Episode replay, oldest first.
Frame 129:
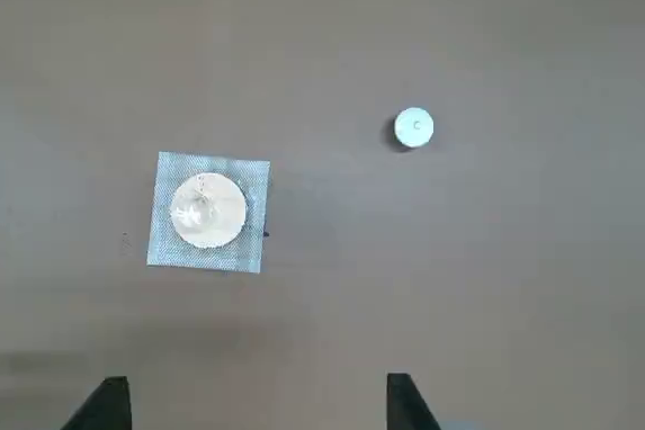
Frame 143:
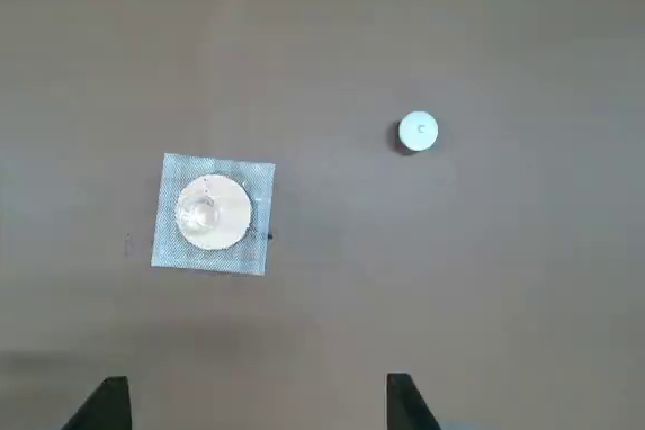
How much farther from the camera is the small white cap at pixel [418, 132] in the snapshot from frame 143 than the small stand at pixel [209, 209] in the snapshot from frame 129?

0.105 m

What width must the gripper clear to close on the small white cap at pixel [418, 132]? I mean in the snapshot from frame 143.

0.055 m

